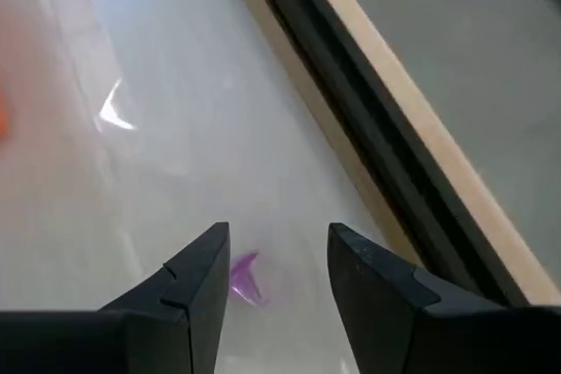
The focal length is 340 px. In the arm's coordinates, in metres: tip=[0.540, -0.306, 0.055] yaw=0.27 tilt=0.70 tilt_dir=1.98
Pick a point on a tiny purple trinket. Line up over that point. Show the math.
Tiny purple trinket: at (244, 275)
Spot straight below the gripper: (288, 257)
Error right in the image ≈ -0.020 m
Error up in the image ≈ -0.007 m
Image right, in the arm's axes = (cos(yaw), sin(yaw)) = (cos(0.27), sin(0.27)) = (0.964, 0.267)
Image up, in the arm's axes = (-sin(yaw), cos(yaw)) = (-0.267, 0.964)
Move = error right × image right + error up × image up = -0.020 × (0.964, 0.267) + (-0.007) × (-0.267, 0.964) = (-0.017, -0.012) m
Goal = tip + move = (0.540, -0.306) + (-0.017, -0.012) = (0.523, -0.318) m
Distance to move = √((-0.017)² + (-0.012)²) = 0.021 m
Already lined up (within 0.02 m)? 0.021 ≥ 0.02, so no
